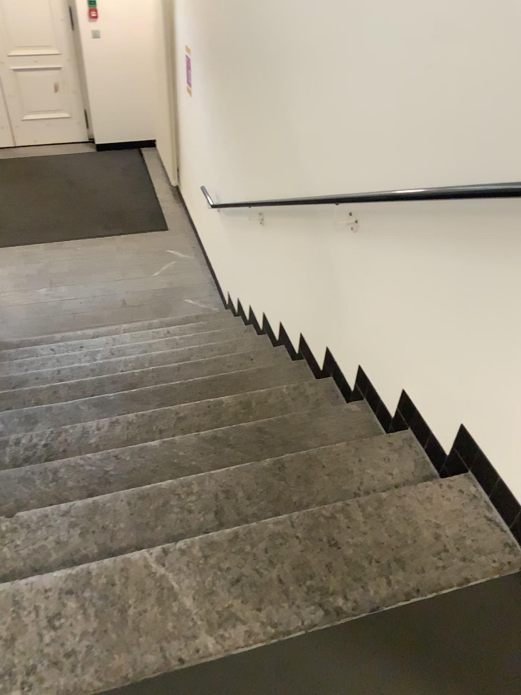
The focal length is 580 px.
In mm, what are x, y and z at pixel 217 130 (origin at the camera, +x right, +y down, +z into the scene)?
(-312, -1545, 4242)

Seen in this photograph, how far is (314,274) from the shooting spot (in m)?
2.75

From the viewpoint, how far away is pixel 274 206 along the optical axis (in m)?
3.17

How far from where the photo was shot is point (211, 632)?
1292mm

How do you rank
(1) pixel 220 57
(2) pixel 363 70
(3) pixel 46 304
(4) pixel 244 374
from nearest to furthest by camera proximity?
(2) pixel 363 70
(4) pixel 244 374
(1) pixel 220 57
(3) pixel 46 304

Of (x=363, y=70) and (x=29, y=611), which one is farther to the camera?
(x=363, y=70)

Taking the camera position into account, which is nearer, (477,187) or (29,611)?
(29,611)

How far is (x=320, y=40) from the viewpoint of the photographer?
7.41 feet

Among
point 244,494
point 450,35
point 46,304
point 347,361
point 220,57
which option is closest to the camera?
point 450,35

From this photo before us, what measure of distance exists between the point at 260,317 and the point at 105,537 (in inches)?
90.2

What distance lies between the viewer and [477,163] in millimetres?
1457

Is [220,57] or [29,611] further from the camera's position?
[220,57]

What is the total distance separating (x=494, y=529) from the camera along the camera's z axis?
1517 millimetres

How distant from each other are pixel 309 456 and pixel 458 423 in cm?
50

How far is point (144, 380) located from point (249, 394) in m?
0.64

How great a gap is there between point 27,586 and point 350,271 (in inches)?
62.8

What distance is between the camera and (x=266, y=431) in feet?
7.21

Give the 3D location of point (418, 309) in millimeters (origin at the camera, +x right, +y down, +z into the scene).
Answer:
(509, -98, 1849)

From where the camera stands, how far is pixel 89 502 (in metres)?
1.75

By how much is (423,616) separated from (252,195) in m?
2.71

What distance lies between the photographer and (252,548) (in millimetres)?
1453

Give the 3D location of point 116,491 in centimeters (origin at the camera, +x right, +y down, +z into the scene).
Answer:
(-46, 48, 184)

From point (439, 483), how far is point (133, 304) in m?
3.49
